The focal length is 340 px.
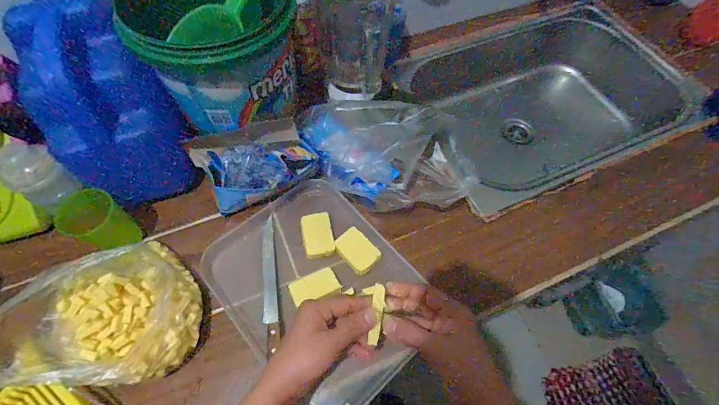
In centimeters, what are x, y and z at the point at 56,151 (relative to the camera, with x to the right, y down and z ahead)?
(-40.0, -6.7, 45.4)

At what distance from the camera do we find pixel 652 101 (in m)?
0.832

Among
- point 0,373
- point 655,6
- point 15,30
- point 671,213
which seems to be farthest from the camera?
point 655,6

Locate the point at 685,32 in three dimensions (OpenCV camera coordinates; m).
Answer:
(0.742, -0.386, 0.783)

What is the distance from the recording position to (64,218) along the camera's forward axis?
0.481 meters

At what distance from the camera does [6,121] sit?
42.6 centimetres

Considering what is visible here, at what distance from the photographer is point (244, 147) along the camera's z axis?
514mm

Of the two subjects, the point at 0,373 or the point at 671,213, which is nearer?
the point at 0,373

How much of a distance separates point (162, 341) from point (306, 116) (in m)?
0.381

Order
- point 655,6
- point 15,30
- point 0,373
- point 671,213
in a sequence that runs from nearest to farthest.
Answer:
point 0,373
point 15,30
point 671,213
point 655,6

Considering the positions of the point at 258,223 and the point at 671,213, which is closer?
the point at 258,223

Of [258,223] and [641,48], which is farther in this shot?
[641,48]

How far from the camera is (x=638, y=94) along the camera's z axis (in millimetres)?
849

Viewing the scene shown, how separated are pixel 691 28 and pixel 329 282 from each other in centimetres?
98.4

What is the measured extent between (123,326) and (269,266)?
18.7 cm

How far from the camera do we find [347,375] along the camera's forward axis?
45.3 centimetres

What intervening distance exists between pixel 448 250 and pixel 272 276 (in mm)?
281

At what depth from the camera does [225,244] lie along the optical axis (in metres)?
0.528

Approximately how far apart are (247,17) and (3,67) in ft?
0.994

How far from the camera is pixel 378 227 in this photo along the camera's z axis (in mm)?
548

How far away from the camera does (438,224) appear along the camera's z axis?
569mm

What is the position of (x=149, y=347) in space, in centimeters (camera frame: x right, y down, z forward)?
(-24.7, 17.1, 40.5)

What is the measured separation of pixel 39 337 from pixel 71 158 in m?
0.228
